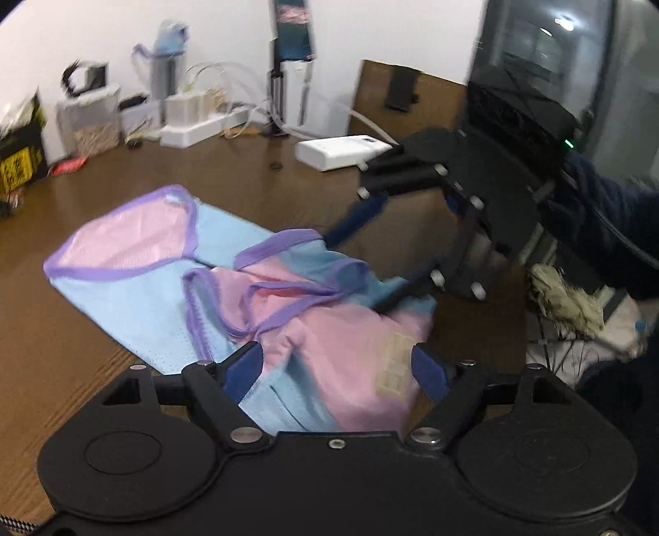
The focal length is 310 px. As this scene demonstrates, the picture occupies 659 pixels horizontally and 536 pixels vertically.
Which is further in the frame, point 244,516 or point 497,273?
point 497,273

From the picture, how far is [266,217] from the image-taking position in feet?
1.060

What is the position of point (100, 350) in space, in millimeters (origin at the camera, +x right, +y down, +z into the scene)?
(-168, 55, 165)

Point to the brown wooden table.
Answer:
(49, 351)

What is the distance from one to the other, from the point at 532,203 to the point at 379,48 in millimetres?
1200

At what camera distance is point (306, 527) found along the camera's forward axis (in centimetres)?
3.5

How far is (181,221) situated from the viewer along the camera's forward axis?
0.288 metres

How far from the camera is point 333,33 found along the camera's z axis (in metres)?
0.976

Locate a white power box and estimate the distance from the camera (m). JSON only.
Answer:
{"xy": [341, 154], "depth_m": 0.433}

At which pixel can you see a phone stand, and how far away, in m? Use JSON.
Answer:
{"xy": [292, 41], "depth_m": 0.416}

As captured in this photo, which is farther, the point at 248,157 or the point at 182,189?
the point at 248,157

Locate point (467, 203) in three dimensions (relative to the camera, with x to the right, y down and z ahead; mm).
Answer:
(96, -50, 211)

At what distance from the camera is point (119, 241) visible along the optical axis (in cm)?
25.0

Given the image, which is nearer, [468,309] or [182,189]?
[468,309]

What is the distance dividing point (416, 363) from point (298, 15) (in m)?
0.574

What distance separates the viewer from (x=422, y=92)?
0.936 m

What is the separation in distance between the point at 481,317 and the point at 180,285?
25.7 cm

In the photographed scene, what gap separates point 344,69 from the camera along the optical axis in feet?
3.658

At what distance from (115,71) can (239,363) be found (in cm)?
69.3

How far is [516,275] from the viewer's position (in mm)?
319
